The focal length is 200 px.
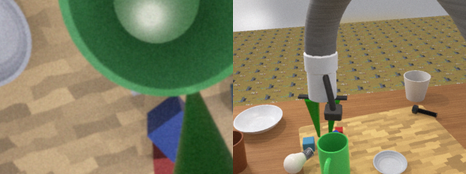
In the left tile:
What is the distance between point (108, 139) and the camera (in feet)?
0.664

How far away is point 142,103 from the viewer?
0.183 metres

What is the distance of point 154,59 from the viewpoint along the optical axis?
0.362 ft

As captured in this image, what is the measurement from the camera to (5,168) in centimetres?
23.0

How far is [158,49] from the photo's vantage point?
0.132 metres

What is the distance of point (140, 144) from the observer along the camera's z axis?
20.1cm

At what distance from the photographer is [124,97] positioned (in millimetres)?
183

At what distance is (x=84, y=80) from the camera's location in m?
0.182

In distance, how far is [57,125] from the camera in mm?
204
